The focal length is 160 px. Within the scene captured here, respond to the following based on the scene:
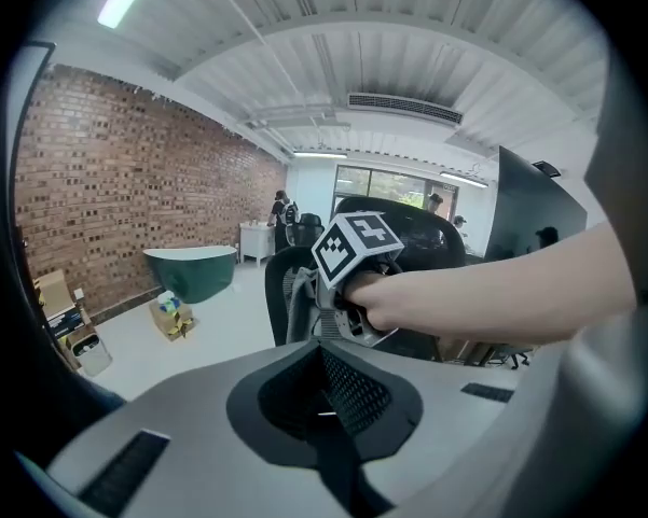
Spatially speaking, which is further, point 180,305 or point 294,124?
point 294,124

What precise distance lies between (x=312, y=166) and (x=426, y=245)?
180.52 inches

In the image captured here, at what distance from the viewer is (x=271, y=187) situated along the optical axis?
3.647 meters

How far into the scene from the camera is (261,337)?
135.2 cm

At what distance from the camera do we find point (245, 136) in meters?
2.323

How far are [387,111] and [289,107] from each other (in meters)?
1.415

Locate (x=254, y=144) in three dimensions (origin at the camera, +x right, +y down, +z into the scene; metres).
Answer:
(-1.370, -2.272, 2.685)

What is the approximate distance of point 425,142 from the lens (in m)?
2.272

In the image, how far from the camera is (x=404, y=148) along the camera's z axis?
271.8 centimetres

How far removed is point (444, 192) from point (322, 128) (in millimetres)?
3263

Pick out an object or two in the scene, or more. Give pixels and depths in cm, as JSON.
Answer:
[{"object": "grey cloth", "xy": [297, 306], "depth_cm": 28.5}]

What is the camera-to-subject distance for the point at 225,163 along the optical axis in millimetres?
2158

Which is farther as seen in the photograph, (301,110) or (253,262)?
(253,262)

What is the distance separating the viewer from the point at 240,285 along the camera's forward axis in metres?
2.179

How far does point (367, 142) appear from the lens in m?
2.878

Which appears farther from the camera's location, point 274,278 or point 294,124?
point 294,124

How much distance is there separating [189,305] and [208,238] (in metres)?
1.131

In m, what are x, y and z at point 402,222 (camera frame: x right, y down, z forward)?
(0.154, -0.071, 0.296)
